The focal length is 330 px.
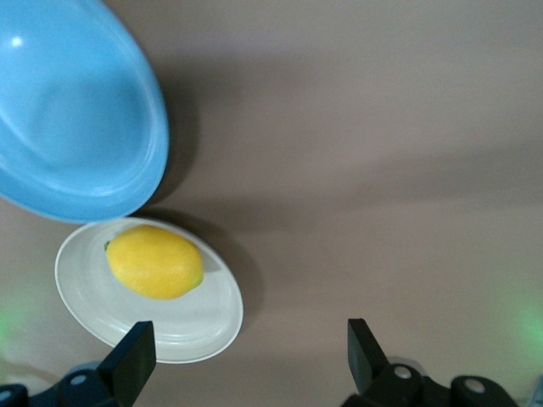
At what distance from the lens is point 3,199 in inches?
12.91

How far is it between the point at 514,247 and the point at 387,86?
187 mm

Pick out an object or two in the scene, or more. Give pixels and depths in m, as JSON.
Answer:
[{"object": "blue plate", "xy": [77, 126], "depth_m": 0.269}, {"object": "lemon", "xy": [153, 262], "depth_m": 0.283}, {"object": "cream plate", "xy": [204, 326], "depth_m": 0.384}]

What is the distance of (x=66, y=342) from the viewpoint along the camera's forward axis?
46.2 cm

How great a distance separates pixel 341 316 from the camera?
14.22 inches

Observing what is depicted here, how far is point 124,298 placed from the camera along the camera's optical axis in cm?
37.7

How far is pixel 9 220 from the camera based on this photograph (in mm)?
343

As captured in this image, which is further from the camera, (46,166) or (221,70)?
(46,166)

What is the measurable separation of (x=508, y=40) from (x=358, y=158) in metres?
0.12

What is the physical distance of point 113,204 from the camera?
0.30 m

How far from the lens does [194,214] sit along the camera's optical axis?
1.013 ft

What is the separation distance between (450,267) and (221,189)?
0.22m

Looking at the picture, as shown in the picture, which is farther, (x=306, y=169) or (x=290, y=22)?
(x=306, y=169)

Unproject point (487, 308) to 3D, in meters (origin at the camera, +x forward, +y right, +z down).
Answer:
(0.327, 0.215, 0.104)

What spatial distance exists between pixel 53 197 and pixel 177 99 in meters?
0.16

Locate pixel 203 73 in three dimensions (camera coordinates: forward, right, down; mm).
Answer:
(236, -51, -95)

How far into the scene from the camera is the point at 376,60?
21.7 cm

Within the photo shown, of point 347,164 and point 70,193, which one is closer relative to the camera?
point 347,164
